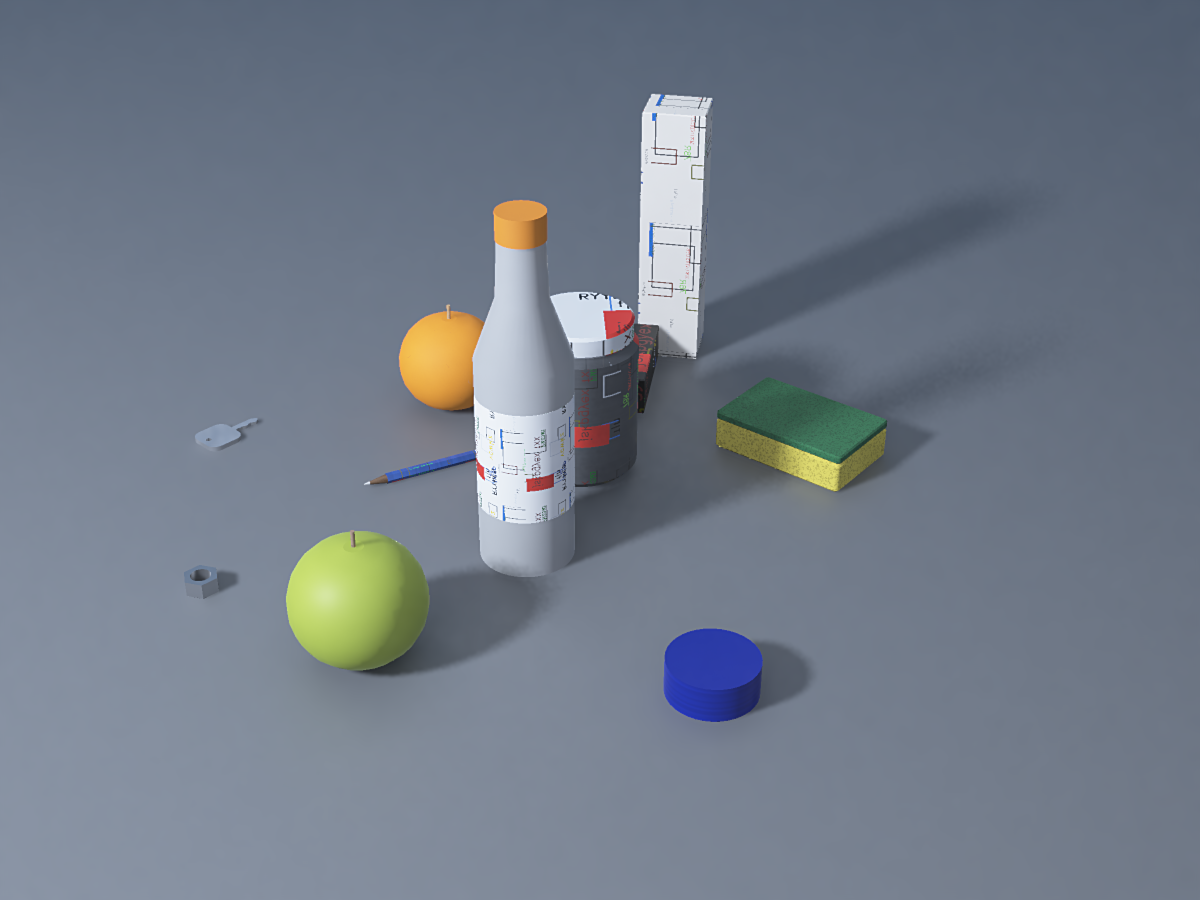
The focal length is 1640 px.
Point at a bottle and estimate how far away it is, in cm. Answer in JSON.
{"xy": [524, 407], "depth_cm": 95.3}
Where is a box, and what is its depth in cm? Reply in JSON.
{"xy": [674, 220], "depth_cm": 120.4}
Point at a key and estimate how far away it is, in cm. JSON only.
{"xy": [222, 435], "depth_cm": 115.3}
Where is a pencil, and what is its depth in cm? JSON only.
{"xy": [425, 468], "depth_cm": 111.4}
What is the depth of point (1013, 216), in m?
1.500
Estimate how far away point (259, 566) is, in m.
1.024
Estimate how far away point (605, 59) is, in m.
1.880
